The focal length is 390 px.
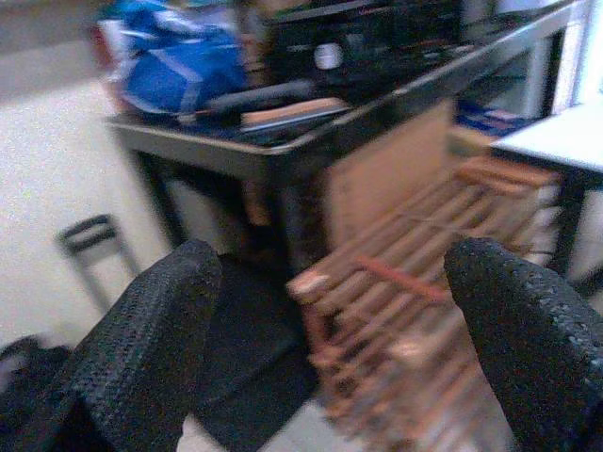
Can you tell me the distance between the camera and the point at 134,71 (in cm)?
80.7

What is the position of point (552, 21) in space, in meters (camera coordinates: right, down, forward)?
(0.727, -0.594, 1.120)

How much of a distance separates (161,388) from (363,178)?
68.5 centimetres

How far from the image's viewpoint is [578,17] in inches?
52.39

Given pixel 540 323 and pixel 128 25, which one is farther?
pixel 128 25

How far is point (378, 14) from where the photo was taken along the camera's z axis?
90.8cm

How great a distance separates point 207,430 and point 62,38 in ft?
3.14

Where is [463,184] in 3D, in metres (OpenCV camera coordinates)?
(0.330, -0.083, 0.797)

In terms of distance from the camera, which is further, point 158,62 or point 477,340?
point 158,62

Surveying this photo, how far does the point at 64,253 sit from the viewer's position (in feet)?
3.30

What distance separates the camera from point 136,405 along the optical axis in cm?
6.0

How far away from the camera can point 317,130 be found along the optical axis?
0.58 meters

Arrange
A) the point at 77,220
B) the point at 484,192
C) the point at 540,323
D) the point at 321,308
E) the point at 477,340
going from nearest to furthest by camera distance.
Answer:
the point at 540,323 < the point at 477,340 < the point at 321,308 < the point at 484,192 < the point at 77,220

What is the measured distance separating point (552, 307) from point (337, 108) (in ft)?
1.90

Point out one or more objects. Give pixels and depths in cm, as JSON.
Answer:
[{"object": "wooden rack", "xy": [414, 283], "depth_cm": 55.7}, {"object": "blue bag", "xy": [178, 65], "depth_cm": 77.8}, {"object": "black table", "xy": [283, 142], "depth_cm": 55.4}]

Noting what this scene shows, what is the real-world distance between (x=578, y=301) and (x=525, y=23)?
125.4cm

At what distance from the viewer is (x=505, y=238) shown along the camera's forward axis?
63.8 centimetres

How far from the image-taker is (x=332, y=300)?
1.933 feet
